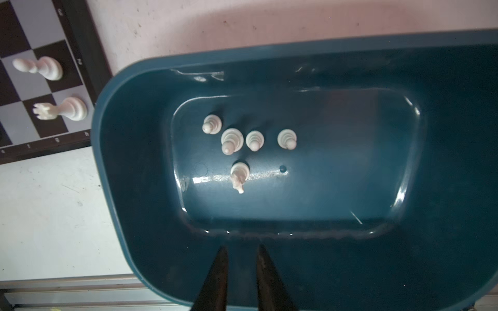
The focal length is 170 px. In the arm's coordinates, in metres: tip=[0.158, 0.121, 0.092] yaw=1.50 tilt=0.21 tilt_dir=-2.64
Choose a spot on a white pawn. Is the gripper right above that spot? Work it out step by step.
White pawn: pixel (47, 66)
Where the gripper would land: (247, 184)
Offset right in the picture ≈ -0.153 m
Offset up in the picture ≈ 0.097 m
Picture right, in the arm's axes = (cos(yaw), sin(yaw)) = (cos(1.50), sin(1.50)) = (0.071, 0.997)
Picture up, in the arm's axes = (-sin(yaw), cos(yaw)) = (-0.997, 0.071)
Move = offset right * picture right + offset up * picture up = -0.153 * (0.071, 0.997) + 0.097 * (-0.997, 0.071) = (-0.108, -0.146) m
Target = tip + move = (0.158, 0.121) + (-0.108, -0.146) = (0.050, -0.025) m
Distance to move = sqrt((-0.108)^2 + (-0.146)^2) = 0.182 m
Lined up (within 0.02 m)? 0.182 >= 0.02, so no
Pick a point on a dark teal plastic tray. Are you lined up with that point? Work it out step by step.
Dark teal plastic tray: pixel (372, 220)
Where the gripper would land: (247, 184)
Offset right in the picture ≈ 0.122 m
Offset up in the picture ≈ -0.030 m
Picture right, in the arm's axes = (cos(yaw), sin(yaw)) = (cos(1.50), sin(1.50)) = (0.071, 0.997)
Picture up, in the arm's axes = (-sin(yaw), cos(yaw)) = (-0.997, 0.071)
Move = offset right * picture right + offset up * picture up = 0.122 * (0.071, 0.997) + (-0.030) * (-0.997, 0.071) = (0.039, 0.120) m
Target = tip + move = (0.158, 0.121) + (0.039, 0.120) = (0.197, 0.241) m
Distance to move = sqrt(0.039^2 + 0.120^2) = 0.126 m
Lined up (within 0.02 m)? 0.126 >= 0.02, so no
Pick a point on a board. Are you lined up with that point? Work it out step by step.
Board: pixel (44, 27)
Where the gripper would land: (247, 184)
Offset right in the picture ≈ -0.155 m
Offset up in the picture ≈ 0.124 m
Picture right, in the arm's axes = (cos(yaw), sin(yaw)) = (cos(1.50), sin(1.50)) = (0.071, 0.997)
Picture up, in the arm's axes = (-sin(yaw), cos(yaw)) = (-0.997, 0.071)
Move = offset right * picture right + offset up * picture up = -0.155 * (0.071, 0.997) + 0.124 * (-0.997, 0.071) = (-0.135, -0.146) m
Target = tip + move = (0.158, 0.121) + (-0.135, -0.146) = (0.023, -0.025) m
Distance to move = sqrt((-0.135)^2 + (-0.146)^2) = 0.199 m
Lined up (within 0.02 m)? 0.199 >= 0.02, so no
